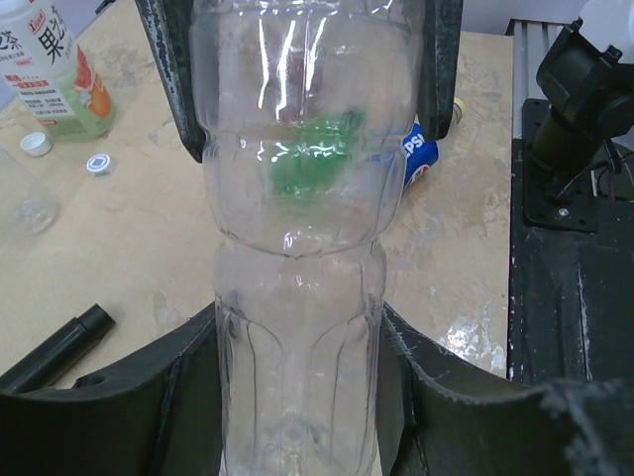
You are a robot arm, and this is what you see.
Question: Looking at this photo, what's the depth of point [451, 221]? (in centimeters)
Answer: 41.5

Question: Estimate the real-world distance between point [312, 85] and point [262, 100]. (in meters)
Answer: 0.011

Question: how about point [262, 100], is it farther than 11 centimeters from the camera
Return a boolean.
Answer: False

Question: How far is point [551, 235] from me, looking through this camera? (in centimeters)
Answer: 39.5

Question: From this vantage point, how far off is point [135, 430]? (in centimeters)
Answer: 6.7

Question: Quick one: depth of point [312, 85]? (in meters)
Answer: 0.076

